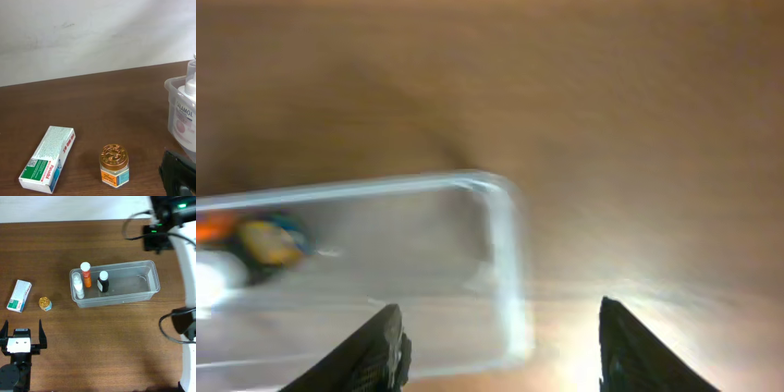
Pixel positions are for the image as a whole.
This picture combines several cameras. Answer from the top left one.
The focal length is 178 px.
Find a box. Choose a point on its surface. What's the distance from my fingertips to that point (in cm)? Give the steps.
Where the fingertips would meet: pixel (75, 160), depth ≈ 9.5 cm
Box: pixel (48, 158), depth ≈ 28.4 cm
Ahead = object depth - fingertip depth = 28.4 - 9.5 = 18.9 cm
Right of the fingertips ≈ -4.6 cm
Down from the fingertips ≈ 6.2 cm
Distance = √(ahead² + right² + down²) = √(18.9² + (-4.6)² + 6.2²) = 20.4 cm
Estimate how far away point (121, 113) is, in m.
0.404
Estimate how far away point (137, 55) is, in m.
0.594
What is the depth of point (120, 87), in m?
0.509
